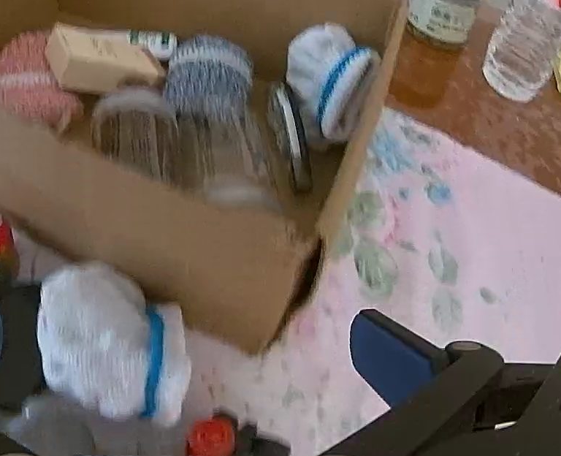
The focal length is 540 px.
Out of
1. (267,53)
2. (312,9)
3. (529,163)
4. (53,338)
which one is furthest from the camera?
(529,163)

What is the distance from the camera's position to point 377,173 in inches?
14.65

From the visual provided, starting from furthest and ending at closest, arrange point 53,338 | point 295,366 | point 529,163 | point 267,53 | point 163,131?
point 529,163 > point 267,53 > point 163,131 > point 295,366 > point 53,338

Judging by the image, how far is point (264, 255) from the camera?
0.20 meters

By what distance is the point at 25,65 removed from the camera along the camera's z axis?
0.32m

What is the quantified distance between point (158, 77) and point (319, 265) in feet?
0.71

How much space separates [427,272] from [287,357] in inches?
4.27

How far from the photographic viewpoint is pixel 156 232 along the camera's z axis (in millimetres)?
216

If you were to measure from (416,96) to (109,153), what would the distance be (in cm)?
27.1

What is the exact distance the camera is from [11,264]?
10.14 inches

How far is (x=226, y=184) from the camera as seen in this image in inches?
11.00

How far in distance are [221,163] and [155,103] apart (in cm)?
5.3

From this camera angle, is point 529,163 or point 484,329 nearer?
point 484,329

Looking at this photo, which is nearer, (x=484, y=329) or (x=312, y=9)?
(x=484, y=329)

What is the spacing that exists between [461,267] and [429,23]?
0.878ft

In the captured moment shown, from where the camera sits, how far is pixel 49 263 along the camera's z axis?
0.905 ft

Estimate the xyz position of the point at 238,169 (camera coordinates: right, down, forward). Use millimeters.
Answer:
(-23, -32, 295)

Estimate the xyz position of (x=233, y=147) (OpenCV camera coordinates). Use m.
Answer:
(-0.027, -0.046, 0.309)

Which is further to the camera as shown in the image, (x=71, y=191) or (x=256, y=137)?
(x=256, y=137)

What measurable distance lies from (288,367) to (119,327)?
9.6cm

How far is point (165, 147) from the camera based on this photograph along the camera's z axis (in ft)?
0.97

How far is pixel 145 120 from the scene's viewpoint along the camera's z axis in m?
0.30

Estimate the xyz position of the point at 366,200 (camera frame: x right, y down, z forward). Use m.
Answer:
(0.056, -0.017, 0.354)
